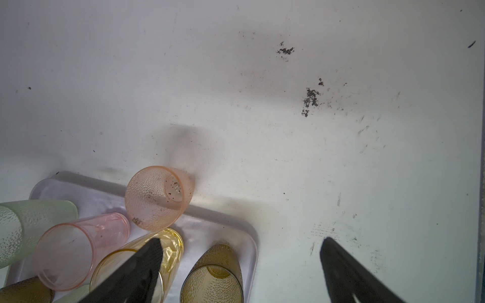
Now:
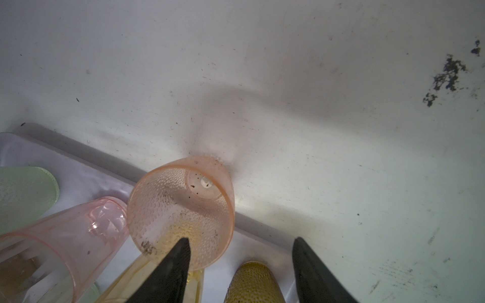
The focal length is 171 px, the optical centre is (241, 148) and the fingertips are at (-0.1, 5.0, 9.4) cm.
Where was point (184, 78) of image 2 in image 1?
[159, 127]
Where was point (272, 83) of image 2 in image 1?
[212, 120]
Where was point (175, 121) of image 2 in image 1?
[155, 153]
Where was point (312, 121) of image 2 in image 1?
[240, 138]
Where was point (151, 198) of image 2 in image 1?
[140, 195]
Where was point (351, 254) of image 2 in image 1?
[288, 224]
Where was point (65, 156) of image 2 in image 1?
[84, 187]
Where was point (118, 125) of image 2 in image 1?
[119, 162]
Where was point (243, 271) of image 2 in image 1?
[209, 249]
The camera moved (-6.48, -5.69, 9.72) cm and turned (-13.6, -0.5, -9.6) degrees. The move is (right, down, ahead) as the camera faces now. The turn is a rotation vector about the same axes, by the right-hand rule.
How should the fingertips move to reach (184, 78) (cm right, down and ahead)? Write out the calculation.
Same point in image 1: (159, 127)
Lens distortion: small
Without the rotation = (159, 127) rotated by (13.6, 0.5, 9.6) degrees = (164, 69)
Shift in x = 164 - 184 = -20 px
Pixels from centre = 164 - 241 = -77 px
Depth = (focal length * move right - pixels from centre * move ahead) / shift = (171 * (-6.48) - (-77) * 9.72) / (-20) = (-1108.08 - (-748.44)) / (-20) = -359.64 / (-20) = 18.0 cm
Right of the camera: about -6.1 cm
Down from the camera: about -6.9 cm
Offset = (right, down, depth) - fingertips = (-6.1, -6.9, 18.0) - (-0.1, 5.0, 9.4) = (-6.0, -11.9, 8.6) cm
Would closing now pinch that exact spot? no
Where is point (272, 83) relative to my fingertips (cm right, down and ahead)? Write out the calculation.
Same point in image 1: (212, 120)
Lens distortion: small
Without the rotation = (212, 120) rotated by (13.6, 0.5, 9.6) degrees = (220, 71)
Shift in x = 220 - 272 = -52 px
Pixels from centre = 220 - 241 = -21 px
Depth = (focal length * move right - pixels from centre * move ahead) / shift = (171 * (-6.48) - (-21) * 9.72) / (-52) = (-1108.08 - (-204.12)) / (-52) = -903.96 / (-52) = 17.4 cm
Right of the camera: about 3.2 cm
Down from the camera: about -6.2 cm
Offset = (right, down, depth) - fingertips = (3.2, -6.2, 17.4) - (-0.1, 5.0, 9.4) = (3.3, -11.2, 8.0) cm
Would closing now pinch that exact spot? no
